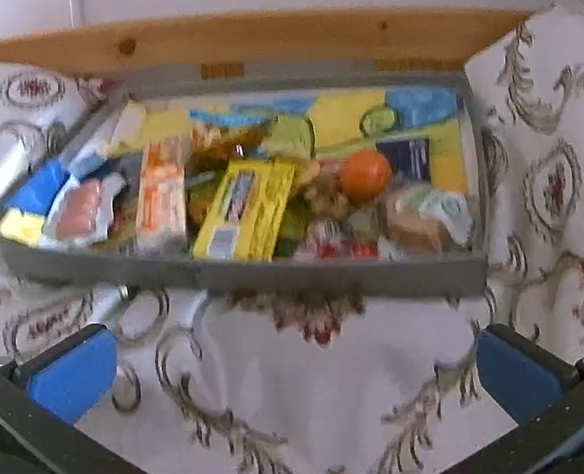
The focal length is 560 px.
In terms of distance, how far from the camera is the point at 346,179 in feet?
1.247

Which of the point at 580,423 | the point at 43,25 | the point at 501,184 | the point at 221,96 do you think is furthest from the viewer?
the point at 43,25

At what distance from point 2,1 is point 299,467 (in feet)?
2.247

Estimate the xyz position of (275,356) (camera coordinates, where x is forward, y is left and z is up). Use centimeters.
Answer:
(31.9, 1.0, -6.9)

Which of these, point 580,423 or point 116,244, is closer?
point 580,423

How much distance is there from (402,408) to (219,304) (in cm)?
13.0

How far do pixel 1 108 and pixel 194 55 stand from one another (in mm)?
217

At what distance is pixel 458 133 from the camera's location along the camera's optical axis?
0.455 m

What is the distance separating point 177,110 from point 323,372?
0.346 meters

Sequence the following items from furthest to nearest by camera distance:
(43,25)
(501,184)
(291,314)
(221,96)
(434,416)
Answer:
(43,25) > (221,96) > (501,184) > (291,314) > (434,416)

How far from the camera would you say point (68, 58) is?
59.2 centimetres

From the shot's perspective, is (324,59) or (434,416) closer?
(434,416)

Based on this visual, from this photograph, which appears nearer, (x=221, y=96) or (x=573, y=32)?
(x=573, y=32)

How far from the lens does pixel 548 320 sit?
300 mm

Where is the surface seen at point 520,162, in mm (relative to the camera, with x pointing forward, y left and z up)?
(391, -171, 54)

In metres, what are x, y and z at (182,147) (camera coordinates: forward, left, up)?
(0.452, 0.091, 0.073)

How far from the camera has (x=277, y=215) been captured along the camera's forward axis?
14.61 inches

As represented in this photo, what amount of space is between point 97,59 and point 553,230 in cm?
51.0

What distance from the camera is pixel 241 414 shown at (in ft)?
1.024

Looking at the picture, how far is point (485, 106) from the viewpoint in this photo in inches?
17.30

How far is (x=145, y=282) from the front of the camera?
0.368 metres

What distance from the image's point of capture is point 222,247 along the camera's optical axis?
35.0 centimetres

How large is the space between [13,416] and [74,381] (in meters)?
0.035
